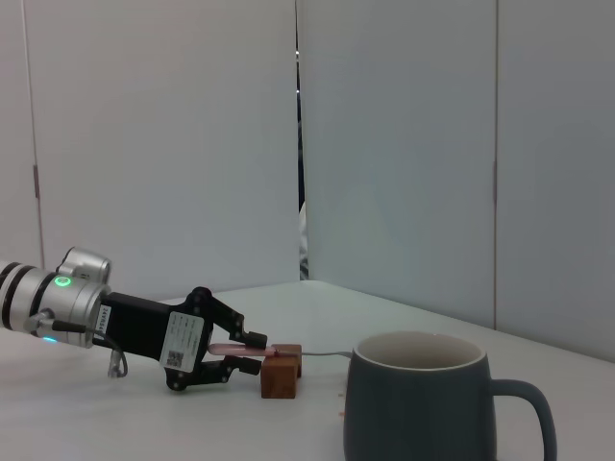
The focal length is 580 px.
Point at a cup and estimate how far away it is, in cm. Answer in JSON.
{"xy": [421, 388], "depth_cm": 32.5}
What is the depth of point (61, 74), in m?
0.81
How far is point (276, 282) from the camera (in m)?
1.02
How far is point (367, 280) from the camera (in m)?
0.93
